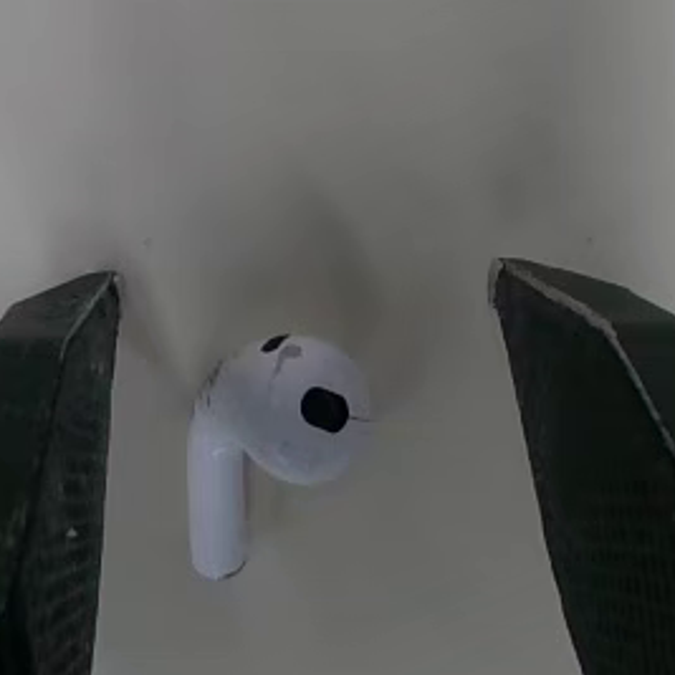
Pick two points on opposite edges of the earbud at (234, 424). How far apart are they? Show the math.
True size ~ 1.4 cm
Opposite edges: (200, 389), (292, 483)
Size in the image = sqrt((292 - 200)**2 + (483 - 389)**2) = 132 px
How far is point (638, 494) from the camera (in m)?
0.07
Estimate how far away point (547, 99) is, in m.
0.10
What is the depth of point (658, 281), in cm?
10.9
